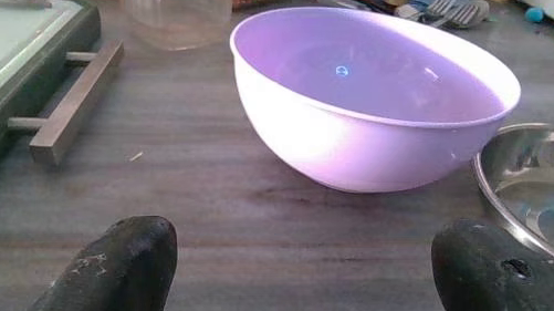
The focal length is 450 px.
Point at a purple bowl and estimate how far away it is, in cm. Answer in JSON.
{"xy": [374, 95], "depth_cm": 26.7}
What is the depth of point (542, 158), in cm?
24.7
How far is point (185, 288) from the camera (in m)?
0.176
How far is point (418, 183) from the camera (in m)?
0.203
